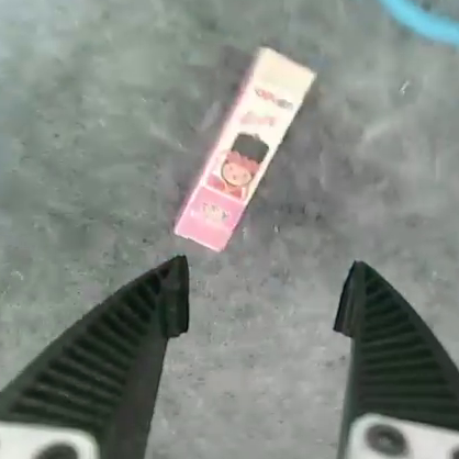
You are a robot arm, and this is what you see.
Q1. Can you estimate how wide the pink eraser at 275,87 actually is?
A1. Roughly 0.016 m.

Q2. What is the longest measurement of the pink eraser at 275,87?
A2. It's about 0.059 m long.

